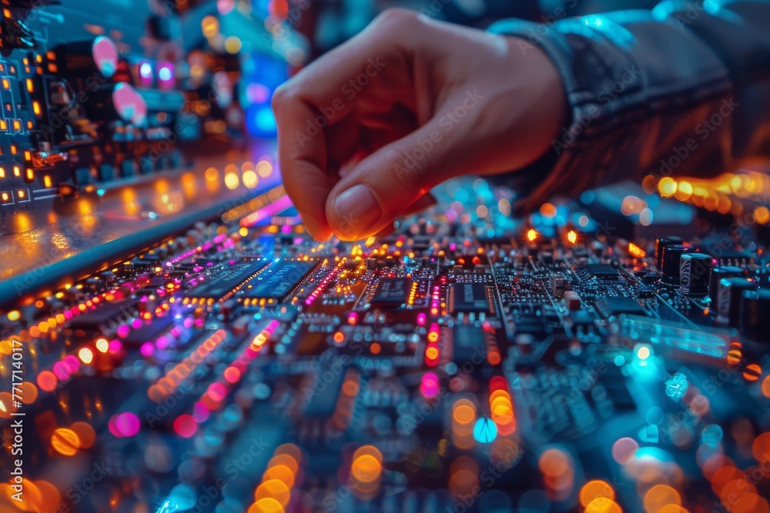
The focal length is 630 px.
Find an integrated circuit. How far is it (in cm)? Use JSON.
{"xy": [227, 280], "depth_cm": 26.3}
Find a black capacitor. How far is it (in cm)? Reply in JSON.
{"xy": [732, 298], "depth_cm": 21.2}
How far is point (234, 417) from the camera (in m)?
0.176
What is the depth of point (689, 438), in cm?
16.6
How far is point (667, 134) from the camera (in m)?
0.349
